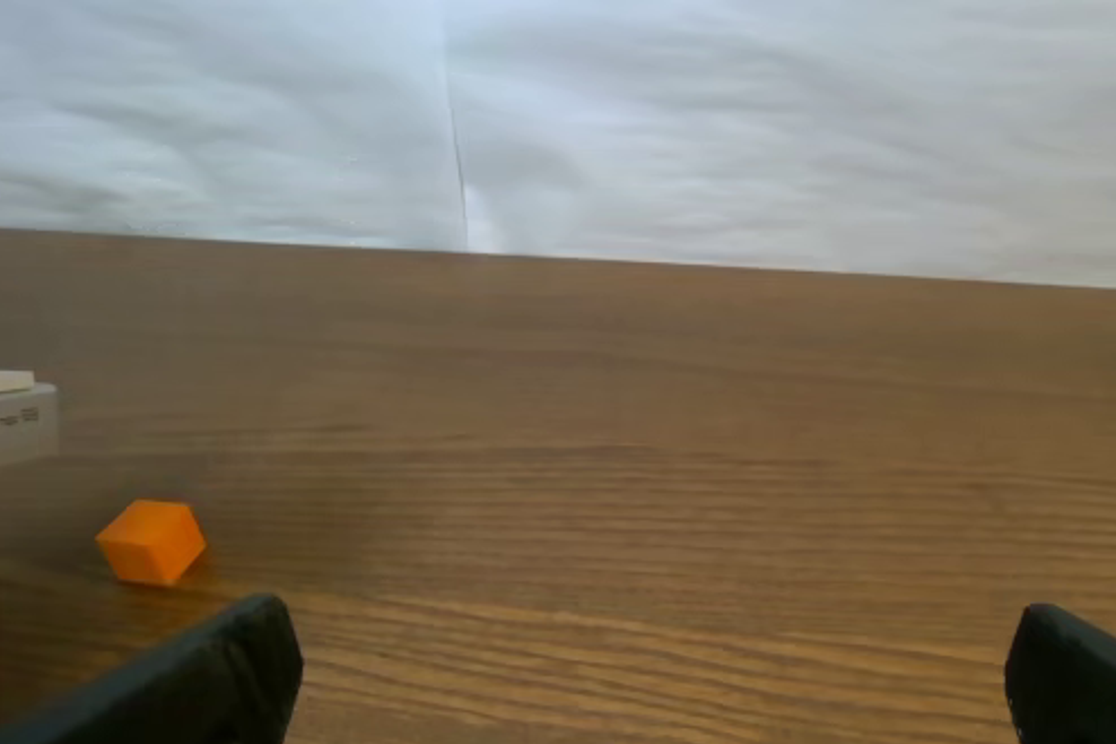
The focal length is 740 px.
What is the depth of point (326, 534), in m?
0.361
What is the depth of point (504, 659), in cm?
30.2
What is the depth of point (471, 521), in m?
0.372
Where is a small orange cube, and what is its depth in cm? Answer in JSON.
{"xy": [150, 541], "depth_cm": 32.1}
